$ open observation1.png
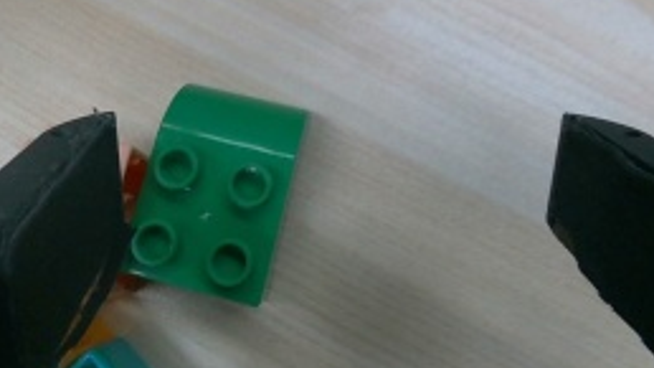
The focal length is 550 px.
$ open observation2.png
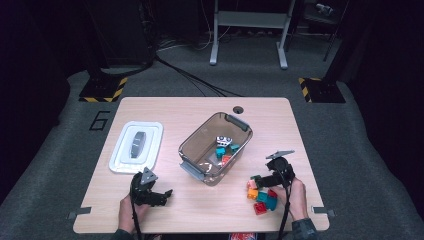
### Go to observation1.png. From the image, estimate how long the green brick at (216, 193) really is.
It comes to about 4.4 centimeters.

